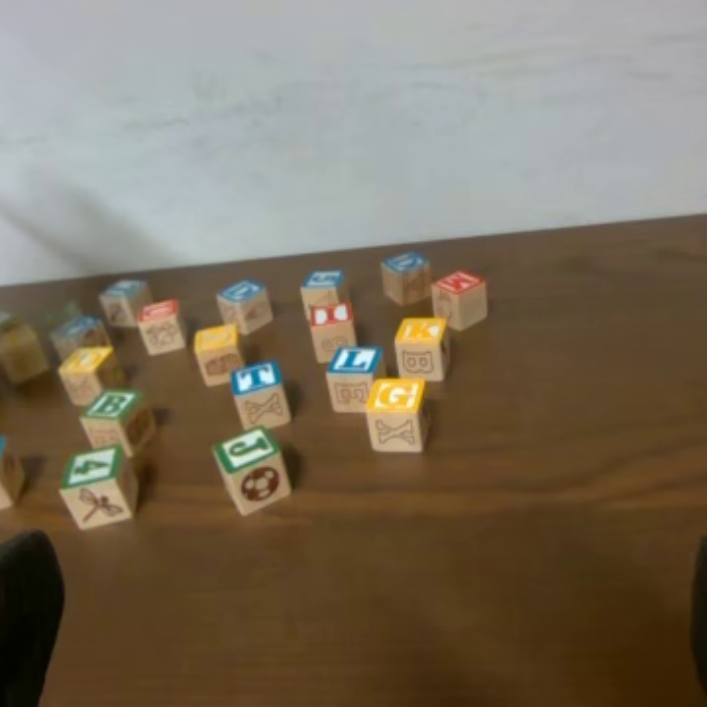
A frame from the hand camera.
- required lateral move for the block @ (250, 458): left
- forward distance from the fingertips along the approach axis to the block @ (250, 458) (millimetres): 203
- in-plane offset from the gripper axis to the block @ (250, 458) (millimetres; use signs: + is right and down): (-62, 116)
